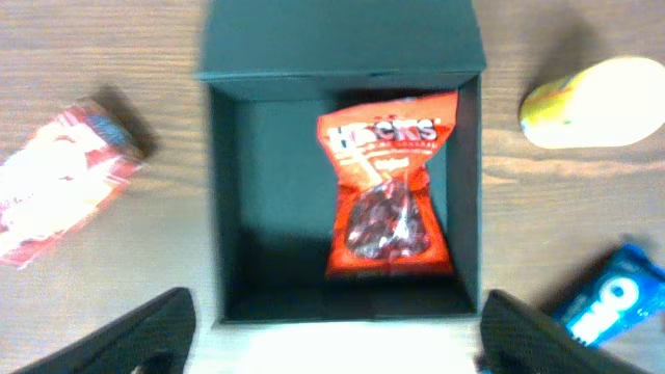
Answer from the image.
[INFO] fingertip distance (the red snack bag @ (381, 138)): 19.0 cm
[INFO] the blue Oreo pack forward offset from fingertips along the gripper's axis: 14.1 cm
[INFO] left/right shift for the box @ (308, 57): Left: 1.9 cm
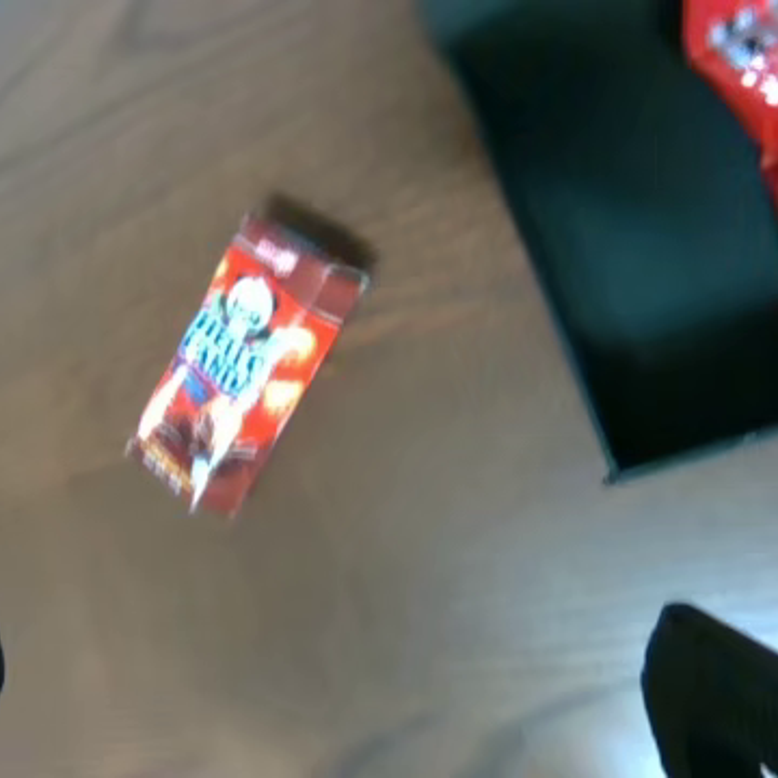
[INFO] fingertip distance (the red snack bag @ (284, 292)): 25.9 cm
[INFO] the box @ (621, 148) forward offset from fingertips along the gripper's axis: 25.7 cm
[INFO] left/right shift for the box @ (621, 148): Right: 13.6 cm
